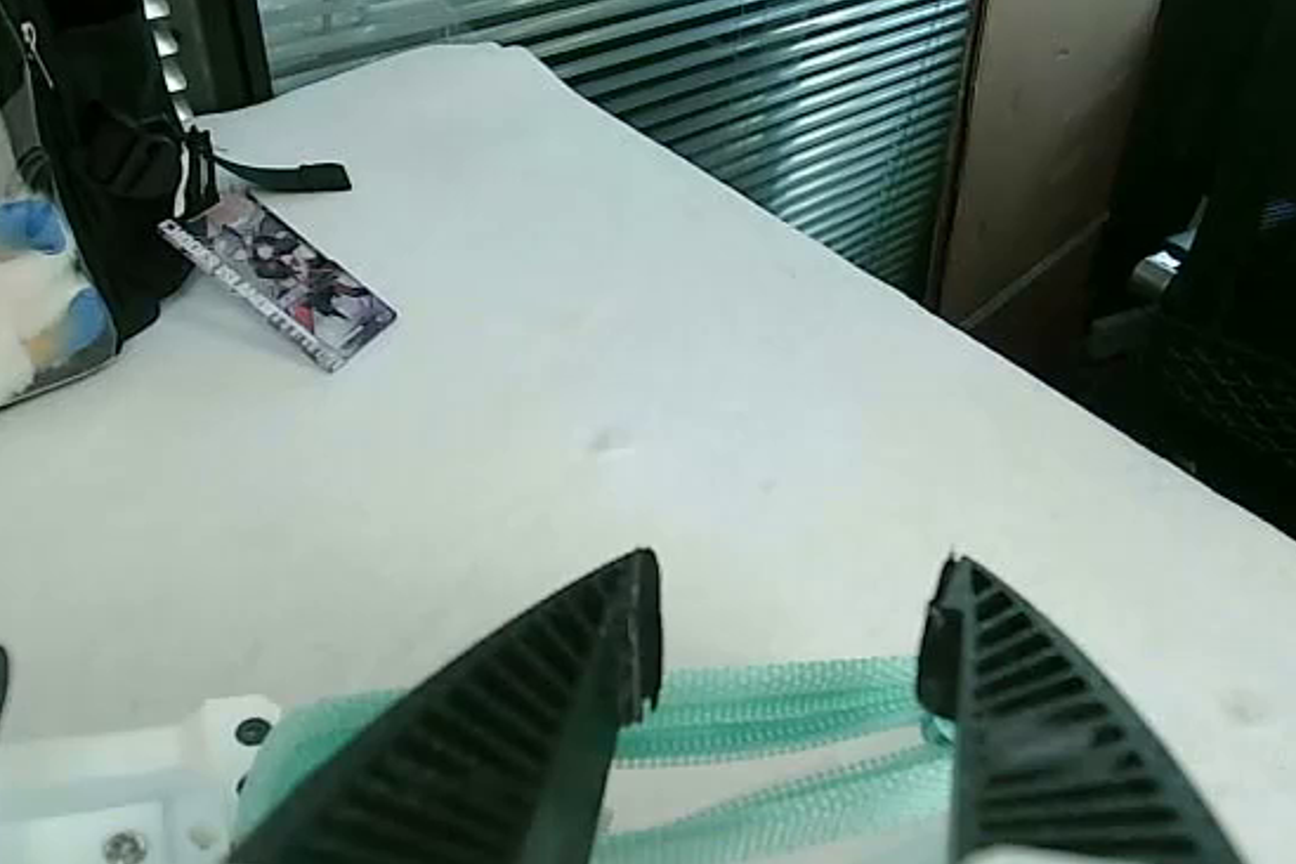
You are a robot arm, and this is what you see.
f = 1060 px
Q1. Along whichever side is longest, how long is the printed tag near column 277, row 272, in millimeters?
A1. 91 mm

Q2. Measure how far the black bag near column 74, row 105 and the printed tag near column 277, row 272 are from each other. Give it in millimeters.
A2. 101 mm

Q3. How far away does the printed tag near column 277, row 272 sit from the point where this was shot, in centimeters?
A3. 48.2 cm

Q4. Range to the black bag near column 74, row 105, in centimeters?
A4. 41.6 cm

